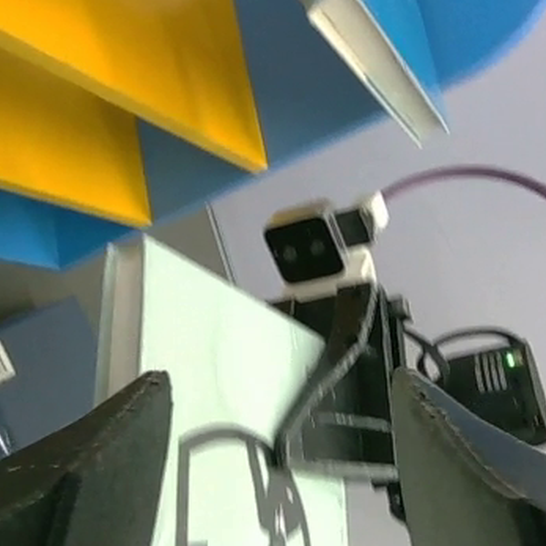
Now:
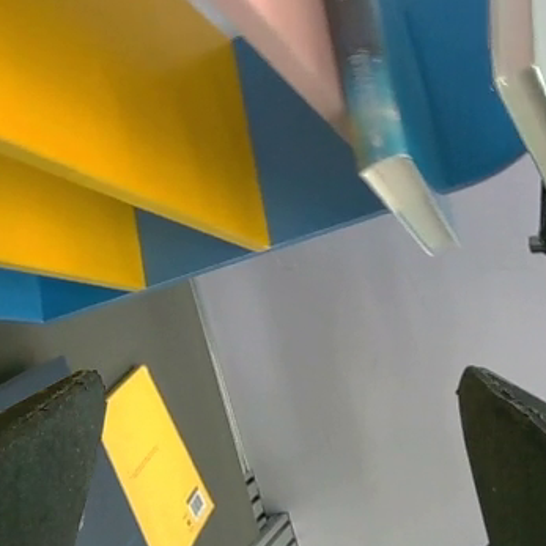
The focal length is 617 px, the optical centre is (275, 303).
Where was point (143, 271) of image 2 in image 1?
[149, 205]
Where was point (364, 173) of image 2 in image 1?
[311, 17]
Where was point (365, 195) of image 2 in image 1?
[358, 103]
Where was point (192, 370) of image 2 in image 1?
hidden
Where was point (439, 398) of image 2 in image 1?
hidden
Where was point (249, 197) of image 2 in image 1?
[242, 115]
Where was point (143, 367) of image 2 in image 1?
hidden
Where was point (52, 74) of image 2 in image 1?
out of view
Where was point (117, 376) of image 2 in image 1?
hidden
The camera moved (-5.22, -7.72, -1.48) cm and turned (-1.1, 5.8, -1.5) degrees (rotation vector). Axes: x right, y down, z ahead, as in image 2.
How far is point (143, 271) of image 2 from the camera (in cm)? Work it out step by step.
Match in image 1: (149, 205)
Lens distortion: small
Corrected for the turn = (149, 205) rotated by (1.1, -5.8, 1.5) degrees = (85, 186)
Parallax in y = 186 - 271 = -85 px
Pixels from centre = 186 - 303 = -117 px
Depth = (focal length * move down - pixels from centre * move ahead) / parallax = (617 * (-7.72) - (-117) * (-1.48)) / (-85) = (-4763.24 - 173.16) / (-85) = -4936.4 / (-85) = 58.1 cm
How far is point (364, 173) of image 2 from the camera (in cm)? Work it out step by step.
Match in image 1: (311, 17)
Lens distortion: small
Corrected for the turn = (311, 17) rotated by (1.1, -5.8, 1.5) degrees = (256, 3)
Parallax in y = 3 - 173 = -170 px
Pixels from centre = 3 - 303 = -300 px
Depth = (focal length * move down - pixels from centre * move ahead) / parallax = (617 * (-7.72) - (-300) * (-1.48)) / (-170) = (-4763.24 - 444) / (-170) = -5207.24 / (-170) = 30.6 cm
